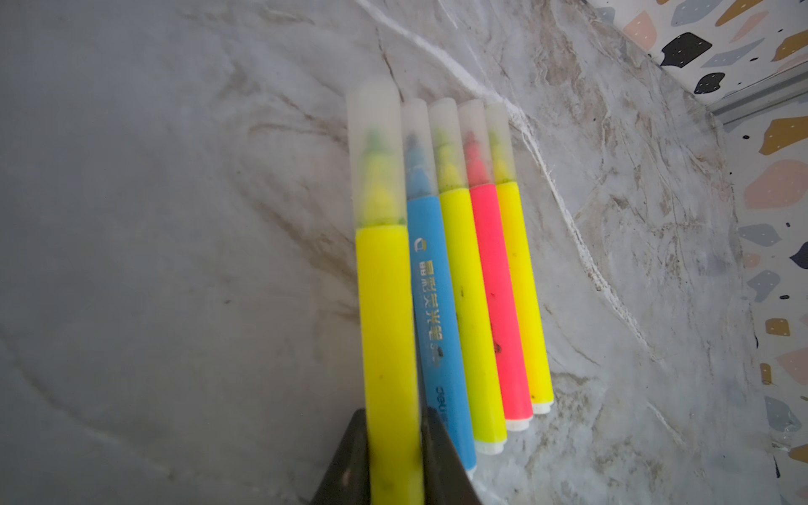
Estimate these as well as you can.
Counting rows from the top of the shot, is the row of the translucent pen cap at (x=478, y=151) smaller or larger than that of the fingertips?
Smaller.
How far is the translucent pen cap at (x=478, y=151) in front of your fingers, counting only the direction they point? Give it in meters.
0.069 m.
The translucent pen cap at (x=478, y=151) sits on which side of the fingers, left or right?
Right.
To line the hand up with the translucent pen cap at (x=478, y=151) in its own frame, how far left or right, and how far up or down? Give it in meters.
Right: 0.036 m, then up: 0.074 m.
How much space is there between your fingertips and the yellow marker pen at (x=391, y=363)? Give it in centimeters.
3.4 cm.
